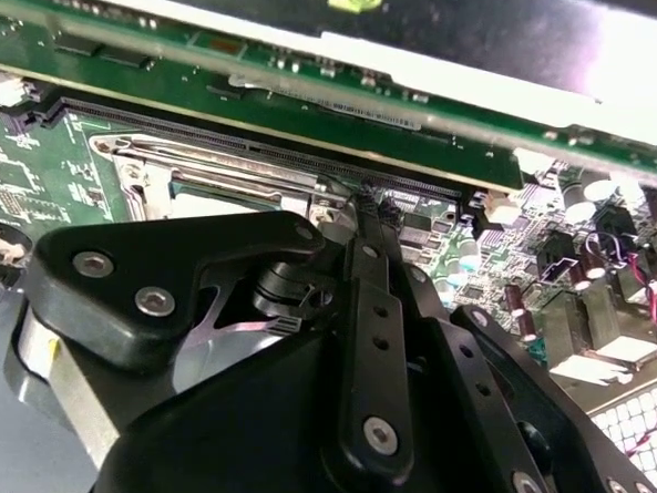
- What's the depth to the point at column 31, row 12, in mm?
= 45
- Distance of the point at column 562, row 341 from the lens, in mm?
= 169
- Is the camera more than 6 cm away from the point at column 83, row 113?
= yes
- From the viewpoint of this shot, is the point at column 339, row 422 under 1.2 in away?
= no
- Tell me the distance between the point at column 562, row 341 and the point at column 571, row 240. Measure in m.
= 0.043
